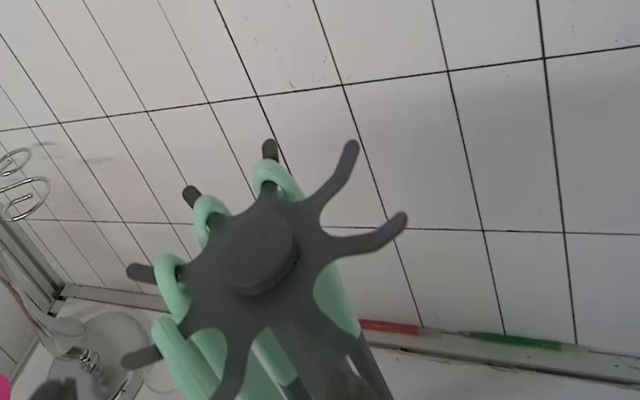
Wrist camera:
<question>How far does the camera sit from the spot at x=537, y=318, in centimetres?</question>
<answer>Its depth is about 57.1cm.</answer>
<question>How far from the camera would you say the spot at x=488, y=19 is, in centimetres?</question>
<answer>Roughly 36.2cm from the viewpoint.</answer>
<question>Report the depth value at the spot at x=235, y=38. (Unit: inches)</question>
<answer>Its depth is about 16.4in.</answer>
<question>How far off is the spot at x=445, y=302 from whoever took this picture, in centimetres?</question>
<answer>Estimated at 59.4cm.</answer>
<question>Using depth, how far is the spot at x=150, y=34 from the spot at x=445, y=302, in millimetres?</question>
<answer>Roughly 391mm in a straight line.</answer>
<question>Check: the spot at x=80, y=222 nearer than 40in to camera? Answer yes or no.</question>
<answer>Yes</answer>
